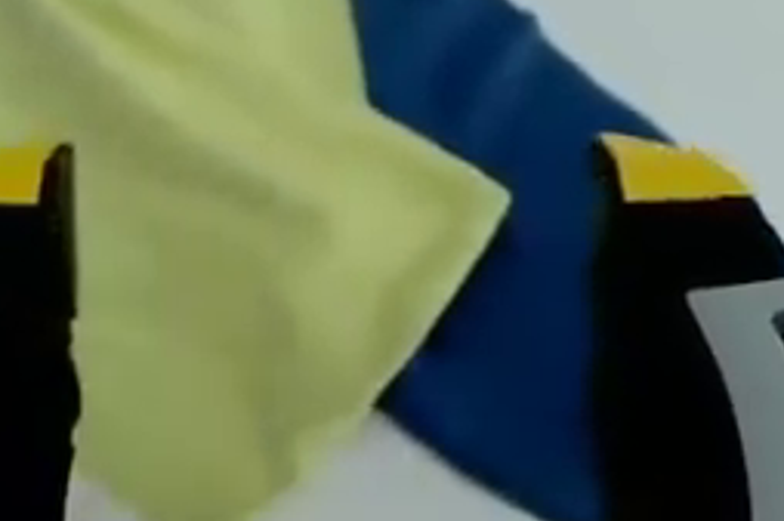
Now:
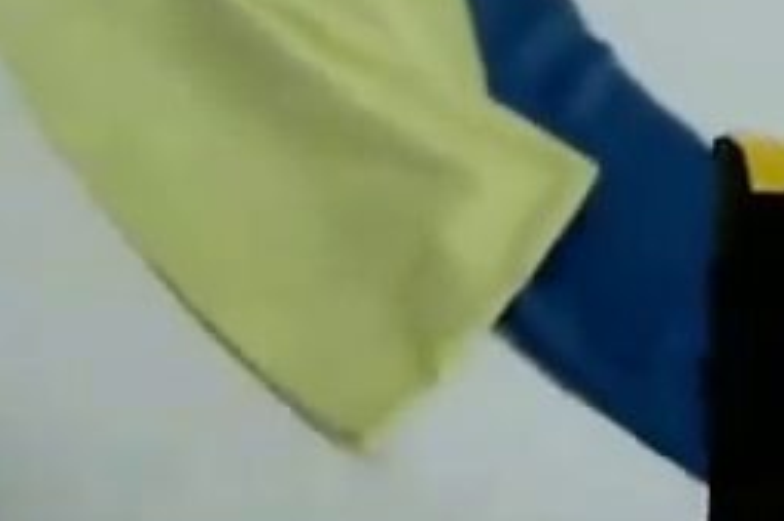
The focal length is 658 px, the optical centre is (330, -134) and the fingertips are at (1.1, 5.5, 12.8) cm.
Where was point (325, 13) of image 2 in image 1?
[151, 6]
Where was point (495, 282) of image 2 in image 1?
[367, 352]
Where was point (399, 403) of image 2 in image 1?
[250, 513]
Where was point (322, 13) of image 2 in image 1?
[147, 6]
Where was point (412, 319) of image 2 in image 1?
[263, 405]
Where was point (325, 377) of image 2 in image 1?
[168, 477]
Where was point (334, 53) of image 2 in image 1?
[155, 56]
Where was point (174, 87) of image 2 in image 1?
out of view
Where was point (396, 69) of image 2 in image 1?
[234, 71]
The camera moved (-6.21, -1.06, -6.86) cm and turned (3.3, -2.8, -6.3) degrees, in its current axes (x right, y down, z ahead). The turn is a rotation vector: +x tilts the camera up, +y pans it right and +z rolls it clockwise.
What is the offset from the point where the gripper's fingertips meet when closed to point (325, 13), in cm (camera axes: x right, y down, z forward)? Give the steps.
Same point in image 1: (151, 6)
Lens distortion: small
Without the rotation = (151, 6) rotated by (-3.3, 2.8, 6.3) degrees = (167, 25)
Shift in x = 167 - 325 = -158 px
Pixels from centre = 167 - 330 = -163 px
Depth = (focal length · move right - pixels from centre · move ahead) / shift = (658 · (-6.21) - (-163) · (-6.86)) / (-158) = (-4086.18 - 1118.18) / (-158) = -5204.36 / (-158) = 32.9 cm
Right of the camera = (x - centre x) · depth / focal length = (325 - 330) · 32.9 / 658 = -0.2 cm
Down from the camera = (y - centre y) · depth / focal length = (13 - (-134)) · 32.9 / 658 = 7.4 cm
From the fingertips = (right, down, depth) - fingertips = (-0.2, 7.4, 32.9) - (1.1, 5.5, 12.8) = (-1.3, 1.9, 20.1) cm
Would the fingertips close on that exact spot? no
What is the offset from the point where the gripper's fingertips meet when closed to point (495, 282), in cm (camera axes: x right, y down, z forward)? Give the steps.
Same point in image 1: (367, 352)
Lens distortion: too large to triangulate
Depth by eye ≈ 20.4 cm
Right of the camera ≈ 6.2 cm
Down from the camera ≈ 15.5 cm
From the fingertips = (right, down, depth) - fingertips = (6.2, 15.5, 20.4) - (1.1, 5.5, 12.8) = (5.1, 10.0, 7.6) cm
Would the fingertips close on that exact spot? no
